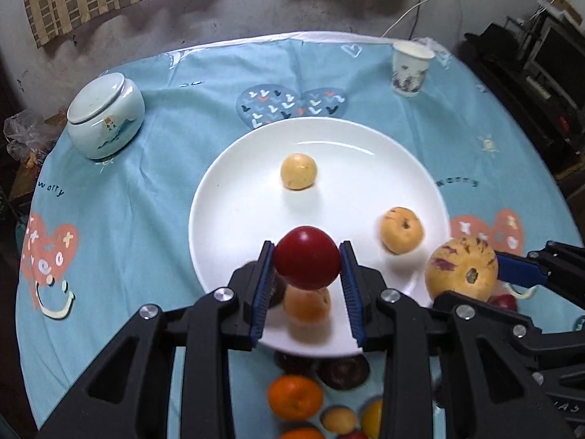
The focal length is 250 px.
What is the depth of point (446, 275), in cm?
10.8
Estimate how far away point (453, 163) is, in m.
0.315
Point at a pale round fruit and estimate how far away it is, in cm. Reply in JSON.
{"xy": [298, 171], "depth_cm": 25.4}
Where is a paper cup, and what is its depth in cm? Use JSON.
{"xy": [409, 69], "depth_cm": 35.3}
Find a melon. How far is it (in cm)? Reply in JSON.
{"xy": [462, 268], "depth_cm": 10.6}
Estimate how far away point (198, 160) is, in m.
0.295
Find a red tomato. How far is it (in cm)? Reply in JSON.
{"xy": [307, 263], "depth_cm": 10.7}
